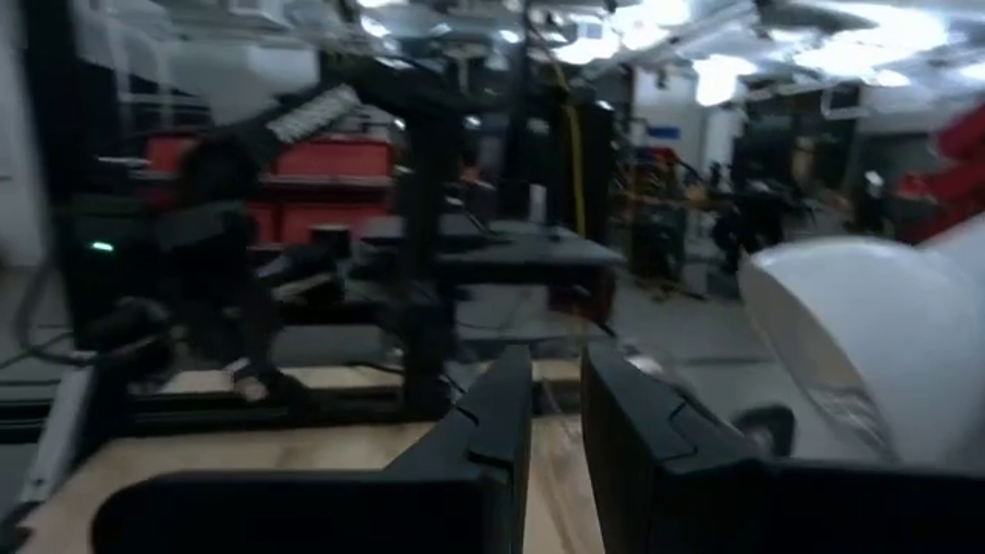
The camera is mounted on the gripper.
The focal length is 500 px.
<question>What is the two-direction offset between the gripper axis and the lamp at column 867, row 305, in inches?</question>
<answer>6.2 in right and 1.4 in down</answer>
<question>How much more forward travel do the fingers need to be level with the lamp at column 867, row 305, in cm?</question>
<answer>11.3 cm</answer>
